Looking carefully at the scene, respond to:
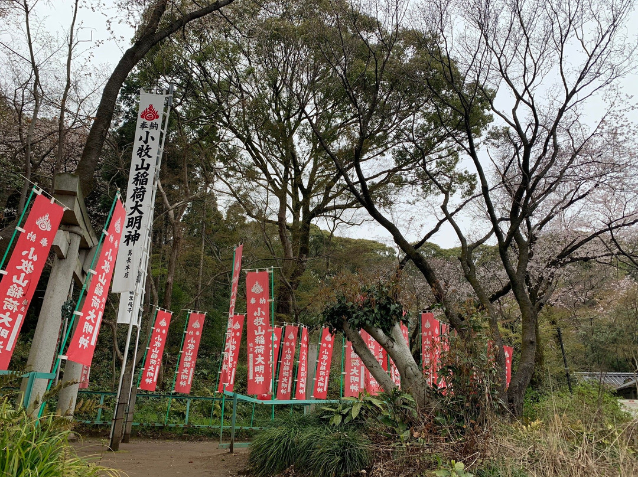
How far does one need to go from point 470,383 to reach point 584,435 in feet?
5.02

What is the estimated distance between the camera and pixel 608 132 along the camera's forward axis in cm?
895

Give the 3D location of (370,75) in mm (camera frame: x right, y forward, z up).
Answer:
(1304, 11766, 4153)

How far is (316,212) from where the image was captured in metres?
14.2

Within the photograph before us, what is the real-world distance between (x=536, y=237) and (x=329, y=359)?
5750 mm

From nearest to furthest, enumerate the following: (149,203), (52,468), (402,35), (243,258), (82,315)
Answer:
(52,468) < (82,315) < (149,203) < (402,35) < (243,258)

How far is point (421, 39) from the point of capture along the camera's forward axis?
929 cm

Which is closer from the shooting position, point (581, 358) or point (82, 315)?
point (82, 315)

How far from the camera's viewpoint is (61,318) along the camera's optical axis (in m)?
5.55

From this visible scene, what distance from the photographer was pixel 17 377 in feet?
9.36

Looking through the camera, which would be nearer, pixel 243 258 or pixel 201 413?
pixel 201 413

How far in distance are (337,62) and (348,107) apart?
4862 millimetres

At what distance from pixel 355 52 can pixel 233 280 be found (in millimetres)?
6199

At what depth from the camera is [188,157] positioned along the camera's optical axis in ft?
46.5

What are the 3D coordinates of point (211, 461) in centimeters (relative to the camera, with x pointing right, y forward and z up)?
(-171, 730, -354)

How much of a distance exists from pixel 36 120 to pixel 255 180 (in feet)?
18.2

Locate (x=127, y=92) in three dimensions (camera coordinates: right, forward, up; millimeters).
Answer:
(-6561, 15781, 5004)

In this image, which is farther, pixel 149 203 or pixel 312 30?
pixel 312 30

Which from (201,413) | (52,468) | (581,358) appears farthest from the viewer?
(581,358)

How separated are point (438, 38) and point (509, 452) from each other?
7.26 meters

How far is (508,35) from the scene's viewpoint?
26.8 ft

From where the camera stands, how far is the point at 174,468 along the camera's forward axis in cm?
670

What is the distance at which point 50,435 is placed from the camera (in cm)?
305
